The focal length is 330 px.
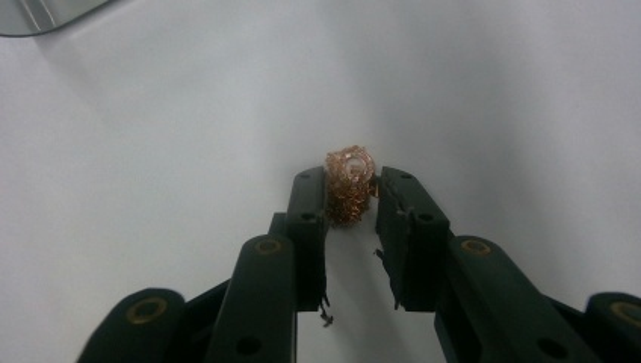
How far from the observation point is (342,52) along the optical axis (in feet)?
0.353

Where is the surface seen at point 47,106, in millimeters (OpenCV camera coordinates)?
(-92, -25, 110)

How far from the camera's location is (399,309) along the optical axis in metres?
0.116

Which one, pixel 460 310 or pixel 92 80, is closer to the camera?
pixel 460 310

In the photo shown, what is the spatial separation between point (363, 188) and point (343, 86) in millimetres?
34

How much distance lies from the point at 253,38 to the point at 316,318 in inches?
3.88

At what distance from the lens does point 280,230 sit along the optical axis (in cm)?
7.9

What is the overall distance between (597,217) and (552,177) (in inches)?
0.85

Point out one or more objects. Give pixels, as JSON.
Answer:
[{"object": "little coppery wire ball", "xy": [348, 185]}]

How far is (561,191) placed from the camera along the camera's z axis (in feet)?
0.367

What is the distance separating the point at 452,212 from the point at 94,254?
0.414 feet

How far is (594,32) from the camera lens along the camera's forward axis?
0.107 meters

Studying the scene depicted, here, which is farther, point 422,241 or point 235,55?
point 235,55

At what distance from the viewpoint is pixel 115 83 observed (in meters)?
0.109

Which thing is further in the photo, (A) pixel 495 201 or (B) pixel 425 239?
(A) pixel 495 201

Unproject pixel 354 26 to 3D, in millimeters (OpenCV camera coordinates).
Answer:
(11, -50, 107)

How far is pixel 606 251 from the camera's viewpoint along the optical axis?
114 millimetres

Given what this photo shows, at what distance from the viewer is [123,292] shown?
0.117 meters
